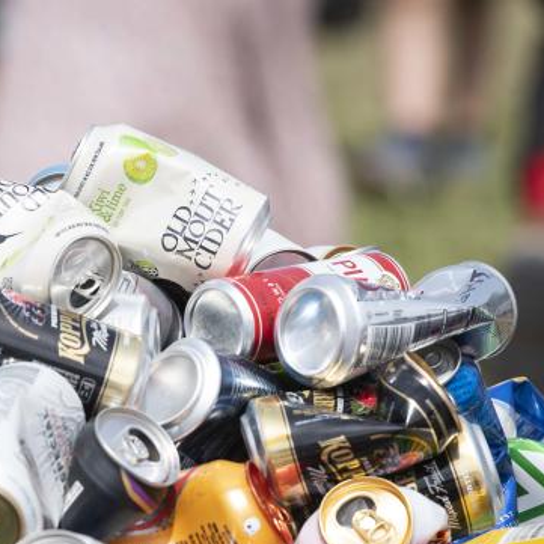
In this image, the depth of the red and white can at pixel [268, 290] is roughly 5 ft.
In this image, the depth of the pile of drinks cans at pixel [119, 442] is roughly 4 ft.
